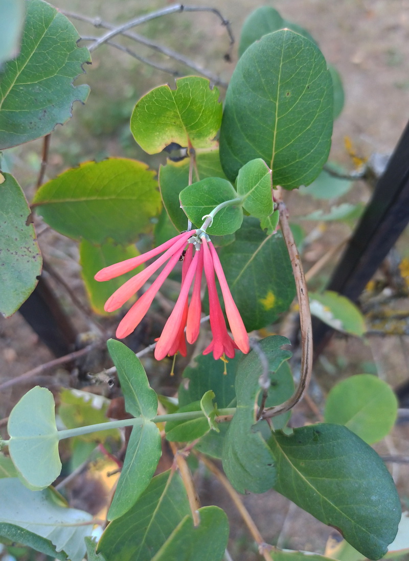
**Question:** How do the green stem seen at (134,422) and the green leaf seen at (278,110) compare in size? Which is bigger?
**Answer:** That's the green stem.

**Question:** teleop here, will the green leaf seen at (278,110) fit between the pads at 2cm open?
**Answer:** No.

